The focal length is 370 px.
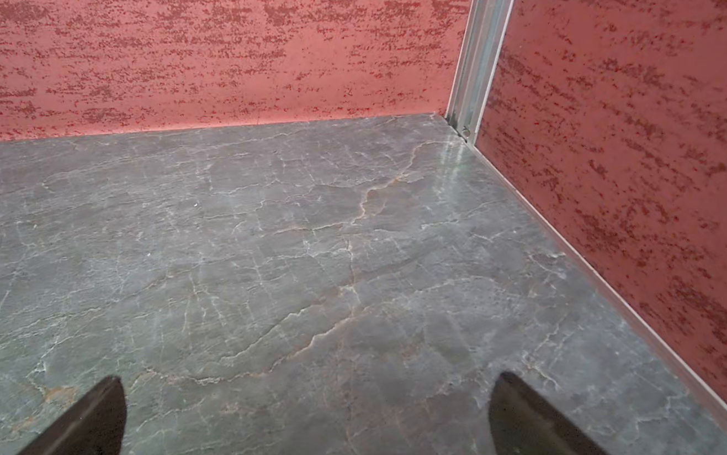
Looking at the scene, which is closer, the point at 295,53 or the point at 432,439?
the point at 432,439

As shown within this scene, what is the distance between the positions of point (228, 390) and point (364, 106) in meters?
0.38

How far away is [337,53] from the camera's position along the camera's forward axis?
17.27 inches

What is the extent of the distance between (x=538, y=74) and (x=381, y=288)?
0.29 metres

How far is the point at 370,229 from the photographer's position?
31.9 centimetres

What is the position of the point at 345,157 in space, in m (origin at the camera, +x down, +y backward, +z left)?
(-0.072, -0.396, 0.021)

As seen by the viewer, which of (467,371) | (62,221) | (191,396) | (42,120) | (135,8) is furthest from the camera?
(42,120)

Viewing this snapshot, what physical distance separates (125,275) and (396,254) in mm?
205

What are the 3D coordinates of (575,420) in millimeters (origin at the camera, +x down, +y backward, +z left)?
(93, -229, -108)

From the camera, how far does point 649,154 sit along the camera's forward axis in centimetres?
32.4

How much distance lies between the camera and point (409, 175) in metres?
0.38

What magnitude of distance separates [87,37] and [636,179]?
53.5cm

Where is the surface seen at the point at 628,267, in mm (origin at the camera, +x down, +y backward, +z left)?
(28, -356, -215)

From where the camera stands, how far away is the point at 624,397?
0.24 metres

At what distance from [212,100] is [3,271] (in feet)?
0.89

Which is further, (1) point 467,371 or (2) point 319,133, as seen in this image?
(2) point 319,133

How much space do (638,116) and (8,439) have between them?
0.46m

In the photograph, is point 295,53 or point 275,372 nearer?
point 275,372

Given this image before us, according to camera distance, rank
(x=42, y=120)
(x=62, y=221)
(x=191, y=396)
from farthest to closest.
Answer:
(x=42, y=120), (x=62, y=221), (x=191, y=396)

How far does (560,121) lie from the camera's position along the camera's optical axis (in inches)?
15.68

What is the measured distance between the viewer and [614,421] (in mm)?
232

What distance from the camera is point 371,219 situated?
329 mm

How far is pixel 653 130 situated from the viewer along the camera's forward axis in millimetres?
318
